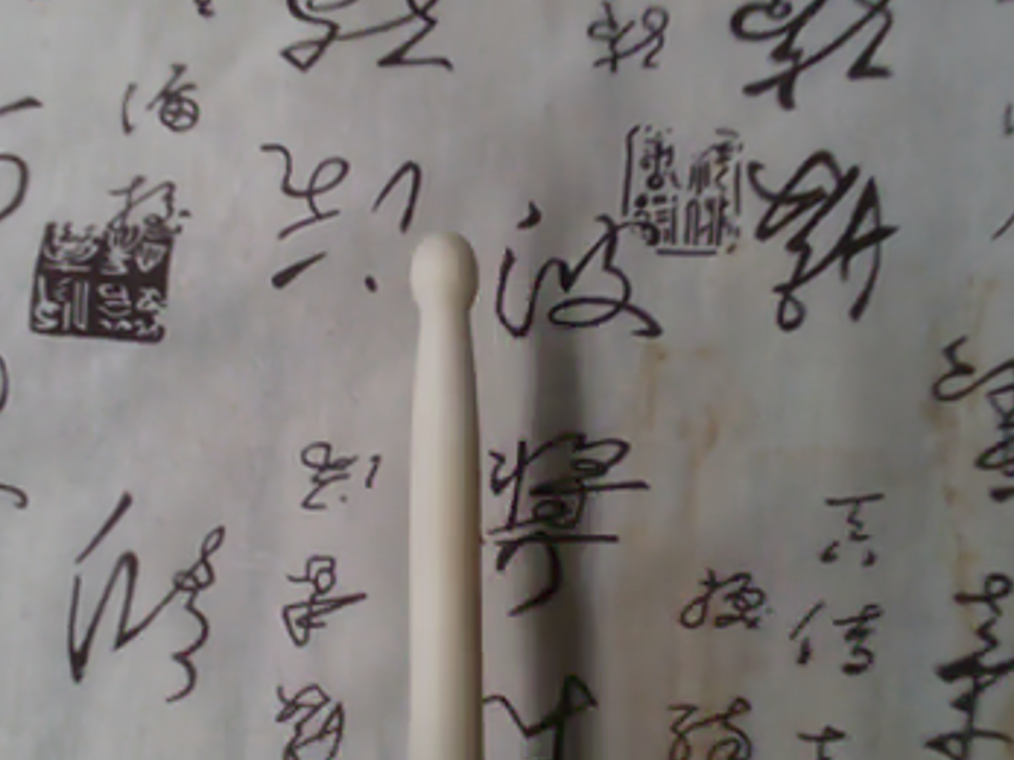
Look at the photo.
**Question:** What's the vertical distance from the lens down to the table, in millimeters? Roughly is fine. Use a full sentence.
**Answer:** The lens's height over the table is 310 mm.

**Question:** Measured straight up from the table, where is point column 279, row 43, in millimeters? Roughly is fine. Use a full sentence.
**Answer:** Measured up from the table, point column 279, row 43 is at 0 mm.

